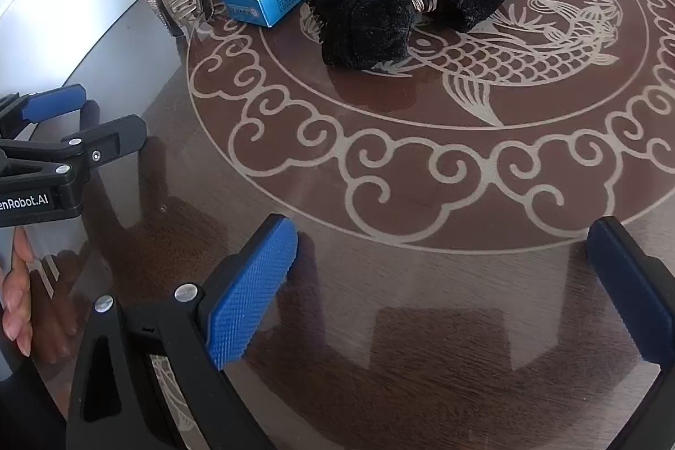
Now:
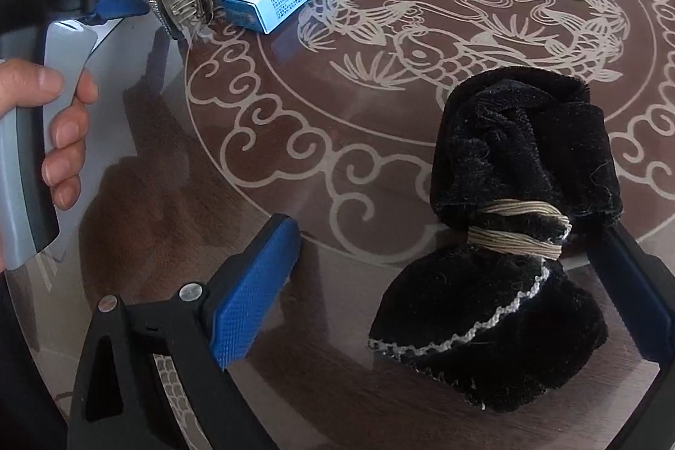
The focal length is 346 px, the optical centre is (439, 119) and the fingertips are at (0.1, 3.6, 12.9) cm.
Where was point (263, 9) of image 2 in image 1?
[266, 2]
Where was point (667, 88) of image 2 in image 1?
[661, 70]
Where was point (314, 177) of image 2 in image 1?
[327, 163]
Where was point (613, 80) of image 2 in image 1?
[610, 63]
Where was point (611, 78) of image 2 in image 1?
[608, 62]
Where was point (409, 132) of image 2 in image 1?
[419, 116]
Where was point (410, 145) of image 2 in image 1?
[421, 128]
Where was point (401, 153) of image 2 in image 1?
[413, 136]
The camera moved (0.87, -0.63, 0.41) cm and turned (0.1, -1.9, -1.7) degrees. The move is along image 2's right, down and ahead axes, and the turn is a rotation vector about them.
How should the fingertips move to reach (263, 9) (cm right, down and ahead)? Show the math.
In image 1: (266, 2)
Lens distortion: noticeable, but triangulation still works here
Without the rotation = (266, 2) rotated by (-0.1, 1.9, 1.7) degrees = (284, 0)
Parallax in x = 284 - 263 = 21 px
Pixels from centre = 284 - 439 = -155 px
Depth = (focal length * move right - pixels from centre * move ahead) / parallax = (346 * 0.87 - (-155) * 0.41) / 21 = (301.02 - (-63.55)) / 21 = 364.57 / 21 = 17.4 cm
Right of the camera: about -10.2 cm
Down from the camera: about -6.3 cm
From the fingertips = (right, down, depth) - fingertips = (-10.2, -6.3, 17.4) - (0.1, 3.6, 12.9) = (-10.3, -9.9, 4.5) cm
Is that point where the fingertips would close? no
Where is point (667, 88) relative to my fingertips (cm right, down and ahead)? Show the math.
In image 1: (661, 70)
Lens distortion: too large to triangulate
Depth by eye: about 15.4 cm
Right of the camera: about 12.1 cm
Down from the camera: about -1.6 cm
From the fingertips = (right, down, depth) - fingertips = (12.1, -1.6, 15.4) - (0.1, 3.6, 12.9) = (12.0, -5.2, 2.5) cm
Is that point where the fingertips would close? no
